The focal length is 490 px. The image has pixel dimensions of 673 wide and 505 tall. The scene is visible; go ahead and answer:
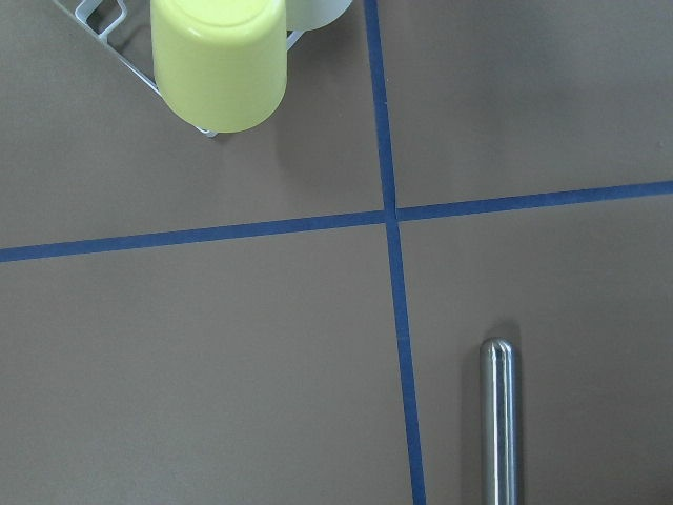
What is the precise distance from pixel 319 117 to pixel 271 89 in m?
0.106

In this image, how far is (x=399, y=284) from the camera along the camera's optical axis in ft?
1.204

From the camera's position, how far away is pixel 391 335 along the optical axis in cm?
36.8

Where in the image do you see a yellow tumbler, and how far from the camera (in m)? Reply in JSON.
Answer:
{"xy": [219, 64], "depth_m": 0.224}

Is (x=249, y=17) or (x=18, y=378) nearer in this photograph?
(x=249, y=17)

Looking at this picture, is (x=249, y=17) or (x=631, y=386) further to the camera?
(x=631, y=386)

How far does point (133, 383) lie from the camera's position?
0.370m

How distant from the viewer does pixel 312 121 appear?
36.3 cm

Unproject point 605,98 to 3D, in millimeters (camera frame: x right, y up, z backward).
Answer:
(199, 116, -362)

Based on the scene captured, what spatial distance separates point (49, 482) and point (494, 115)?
437 millimetres

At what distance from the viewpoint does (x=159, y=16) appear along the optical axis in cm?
21.1

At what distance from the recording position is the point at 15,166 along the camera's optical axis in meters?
0.366

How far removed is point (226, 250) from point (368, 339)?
12.6cm

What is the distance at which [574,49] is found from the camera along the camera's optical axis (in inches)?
14.20

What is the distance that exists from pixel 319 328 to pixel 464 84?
0.693 ft

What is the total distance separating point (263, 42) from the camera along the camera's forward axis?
22.3cm

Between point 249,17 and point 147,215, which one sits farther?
point 147,215

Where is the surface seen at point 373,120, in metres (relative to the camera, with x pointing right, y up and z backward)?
(0.027, 0.100, -0.363)
